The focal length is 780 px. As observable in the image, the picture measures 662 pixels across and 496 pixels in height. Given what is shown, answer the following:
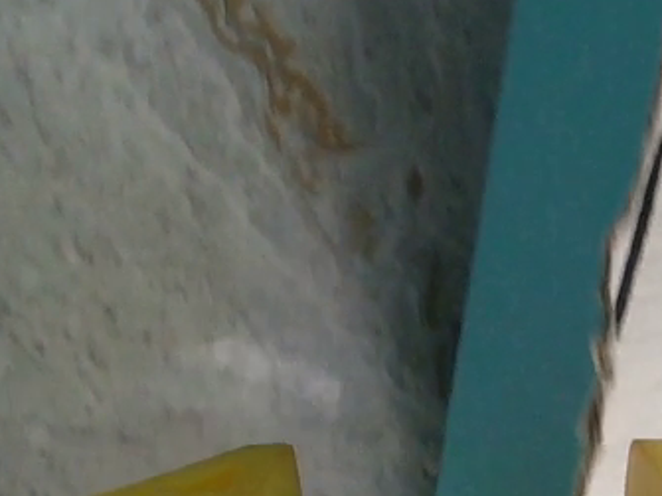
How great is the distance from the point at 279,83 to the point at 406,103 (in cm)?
1.7

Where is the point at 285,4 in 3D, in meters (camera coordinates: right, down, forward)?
(-0.005, -0.029, 0.091)

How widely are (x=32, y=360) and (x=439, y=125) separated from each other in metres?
0.060

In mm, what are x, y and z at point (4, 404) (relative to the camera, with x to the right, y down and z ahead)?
(-41, 20, 107)

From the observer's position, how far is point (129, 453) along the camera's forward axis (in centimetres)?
11.5

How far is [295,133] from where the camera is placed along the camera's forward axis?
9.9 cm

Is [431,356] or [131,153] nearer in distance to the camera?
[131,153]

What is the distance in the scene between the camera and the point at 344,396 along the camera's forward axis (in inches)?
4.75

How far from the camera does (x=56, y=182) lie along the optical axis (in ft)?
0.312

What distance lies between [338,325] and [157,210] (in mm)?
31

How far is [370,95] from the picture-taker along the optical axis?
9.9 cm

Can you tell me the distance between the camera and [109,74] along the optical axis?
9.1cm

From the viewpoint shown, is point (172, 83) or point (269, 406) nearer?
point (172, 83)

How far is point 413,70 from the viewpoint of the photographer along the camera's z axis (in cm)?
9.9

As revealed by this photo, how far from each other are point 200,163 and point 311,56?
0.062 ft

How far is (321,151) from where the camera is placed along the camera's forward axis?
10.1 centimetres

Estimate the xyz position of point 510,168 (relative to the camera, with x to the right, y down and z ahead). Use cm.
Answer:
(1.8, -0.8, 7.6)

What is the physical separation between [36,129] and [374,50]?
0.040m

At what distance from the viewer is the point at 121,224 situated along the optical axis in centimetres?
9.9

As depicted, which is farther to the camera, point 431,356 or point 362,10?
point 431,356
